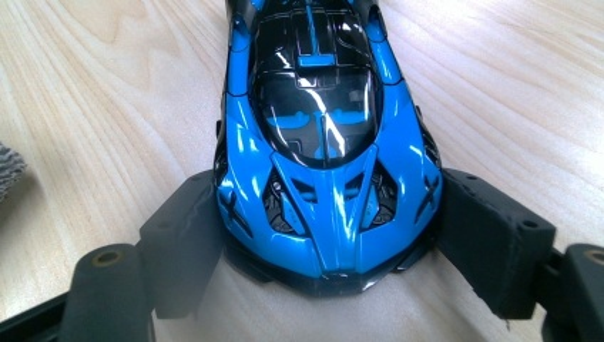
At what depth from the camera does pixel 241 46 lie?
0.312ft

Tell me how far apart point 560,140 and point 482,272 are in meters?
0.089

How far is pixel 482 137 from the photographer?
0.407 feet

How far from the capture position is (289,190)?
75mm

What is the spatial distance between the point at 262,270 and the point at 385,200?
1.39 inches

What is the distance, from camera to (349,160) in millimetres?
77

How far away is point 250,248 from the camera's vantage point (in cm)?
7.6

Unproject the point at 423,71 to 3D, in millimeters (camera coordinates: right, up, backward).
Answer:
(57, 46, -143)

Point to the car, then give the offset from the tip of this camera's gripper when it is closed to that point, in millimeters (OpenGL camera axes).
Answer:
[324, 143], offset (-3, 13, 35)

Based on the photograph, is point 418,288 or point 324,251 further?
point 418,288

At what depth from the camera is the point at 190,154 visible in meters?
0.122

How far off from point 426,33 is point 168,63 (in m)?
0.128

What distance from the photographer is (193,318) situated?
0.304 ft

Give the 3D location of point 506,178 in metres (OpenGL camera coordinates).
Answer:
(0.077, -0.003, -0.115)

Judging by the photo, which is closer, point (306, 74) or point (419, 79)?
point (306, 74)

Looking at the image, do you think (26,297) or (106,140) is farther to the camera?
(106,140)

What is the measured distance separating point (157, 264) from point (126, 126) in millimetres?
89

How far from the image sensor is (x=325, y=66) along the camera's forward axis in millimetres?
82
